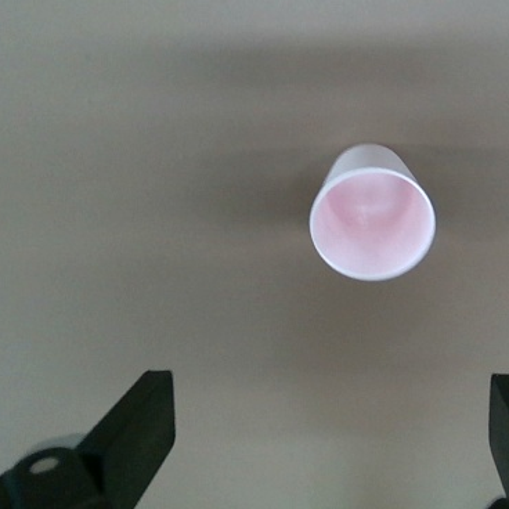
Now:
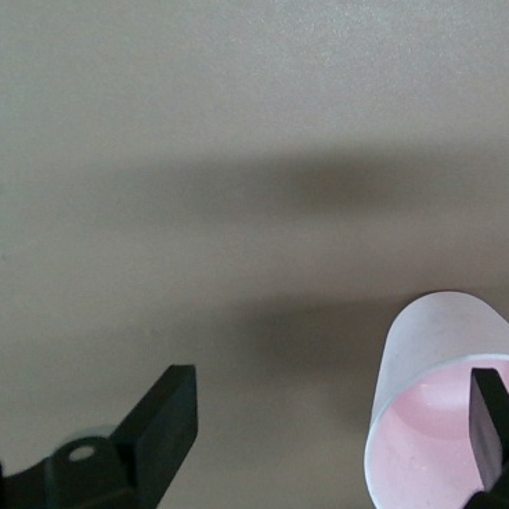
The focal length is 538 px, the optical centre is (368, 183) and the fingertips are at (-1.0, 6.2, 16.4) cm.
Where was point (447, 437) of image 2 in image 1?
[361, 228]
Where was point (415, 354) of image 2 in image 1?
[340, 167]
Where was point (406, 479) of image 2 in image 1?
[336, 243]
